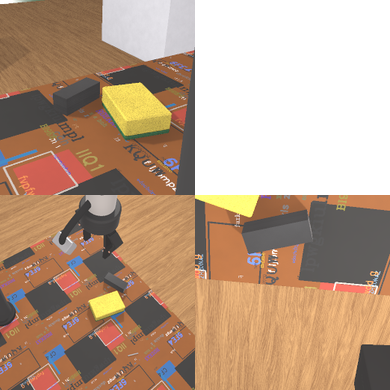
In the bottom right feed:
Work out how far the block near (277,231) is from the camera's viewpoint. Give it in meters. 0.396 m.
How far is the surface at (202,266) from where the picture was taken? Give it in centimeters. 46.6 cm.
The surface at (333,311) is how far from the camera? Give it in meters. 1.430 m.
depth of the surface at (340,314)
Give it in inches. 56.7 in.
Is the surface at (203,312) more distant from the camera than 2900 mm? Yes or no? No.
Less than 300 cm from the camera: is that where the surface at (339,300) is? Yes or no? Yes.
